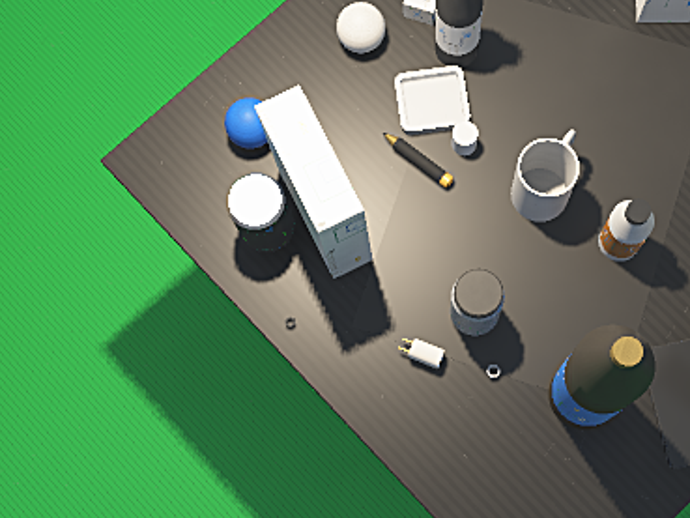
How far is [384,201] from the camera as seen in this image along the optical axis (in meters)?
1.432

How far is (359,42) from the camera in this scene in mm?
1443

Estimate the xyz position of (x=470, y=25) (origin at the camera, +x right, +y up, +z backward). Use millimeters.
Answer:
(161, 298, -1365)

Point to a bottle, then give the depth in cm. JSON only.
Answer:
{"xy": [601, 376], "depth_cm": 108.4}

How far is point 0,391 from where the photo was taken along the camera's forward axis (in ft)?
6.850

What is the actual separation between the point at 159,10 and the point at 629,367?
60.79 inches

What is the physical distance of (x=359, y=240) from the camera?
1.306 m

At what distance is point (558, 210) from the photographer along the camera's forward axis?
1380 mm

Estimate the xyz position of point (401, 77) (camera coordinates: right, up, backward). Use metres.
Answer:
(0.077, 0.248, -1.462)

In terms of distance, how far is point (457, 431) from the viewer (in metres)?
1.341

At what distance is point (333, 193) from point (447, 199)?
25.8cm

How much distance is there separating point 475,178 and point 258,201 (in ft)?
0.998

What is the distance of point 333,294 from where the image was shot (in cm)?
140.2

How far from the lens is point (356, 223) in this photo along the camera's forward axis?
4.066 feet

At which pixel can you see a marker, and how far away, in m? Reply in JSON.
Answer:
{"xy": [419, 159], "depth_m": 1.424}

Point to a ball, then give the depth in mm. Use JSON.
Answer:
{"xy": [245, 124], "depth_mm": 1407}
